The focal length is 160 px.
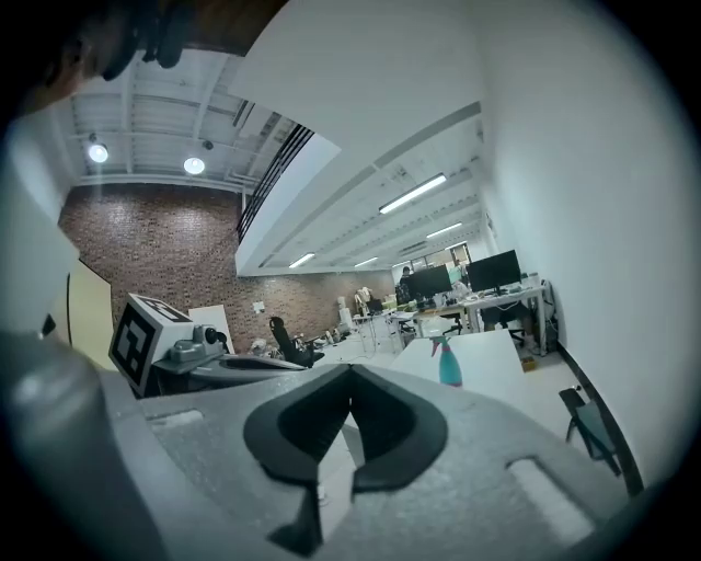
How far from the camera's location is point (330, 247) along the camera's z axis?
15.134 feet

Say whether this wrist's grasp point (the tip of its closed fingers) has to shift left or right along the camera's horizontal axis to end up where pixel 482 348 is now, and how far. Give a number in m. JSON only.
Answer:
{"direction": "right", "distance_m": 0.624}

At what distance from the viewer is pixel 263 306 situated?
418.6 cm

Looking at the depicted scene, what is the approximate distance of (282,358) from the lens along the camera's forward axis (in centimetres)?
359.3

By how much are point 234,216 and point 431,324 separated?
612.4cm

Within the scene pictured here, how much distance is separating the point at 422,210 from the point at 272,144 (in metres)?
4.318

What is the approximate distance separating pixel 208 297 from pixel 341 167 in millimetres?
4041

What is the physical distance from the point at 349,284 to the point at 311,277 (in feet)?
6.122

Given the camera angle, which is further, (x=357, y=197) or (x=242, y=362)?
(x=357, y=197)

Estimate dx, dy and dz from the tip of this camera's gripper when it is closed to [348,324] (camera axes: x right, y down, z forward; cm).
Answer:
(-13.2, 150.0, 568.4)

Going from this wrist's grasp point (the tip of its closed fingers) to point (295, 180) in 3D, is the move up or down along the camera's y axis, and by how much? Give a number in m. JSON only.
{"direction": "up", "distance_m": 1.277}

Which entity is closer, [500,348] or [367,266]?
[500,348]

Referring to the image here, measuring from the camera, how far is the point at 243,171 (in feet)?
12.658

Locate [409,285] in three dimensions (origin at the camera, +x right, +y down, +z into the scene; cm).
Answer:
(78.0, 5.5, 222.0)

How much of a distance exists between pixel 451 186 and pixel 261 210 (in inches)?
137.09

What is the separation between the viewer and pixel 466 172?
93.59 inches

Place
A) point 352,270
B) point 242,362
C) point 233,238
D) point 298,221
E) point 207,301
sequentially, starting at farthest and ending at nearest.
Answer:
point 352,270, point 233,238, point 207,301, point 298,221, point 242,362

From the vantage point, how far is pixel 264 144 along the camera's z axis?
3231 mm

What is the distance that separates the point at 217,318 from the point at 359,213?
4.034m

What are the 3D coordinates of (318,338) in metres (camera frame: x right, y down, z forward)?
(-1.045, 1.714, 4.802)

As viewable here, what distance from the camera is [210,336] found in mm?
141

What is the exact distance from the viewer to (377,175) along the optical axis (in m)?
2.257

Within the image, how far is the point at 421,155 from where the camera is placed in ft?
6.412

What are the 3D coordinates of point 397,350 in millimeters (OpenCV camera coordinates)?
(802, 1243, 2816)

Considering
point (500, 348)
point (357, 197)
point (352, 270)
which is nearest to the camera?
point (500, 348)

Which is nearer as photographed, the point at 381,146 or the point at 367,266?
the point at 381,146

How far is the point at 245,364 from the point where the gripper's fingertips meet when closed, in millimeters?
129
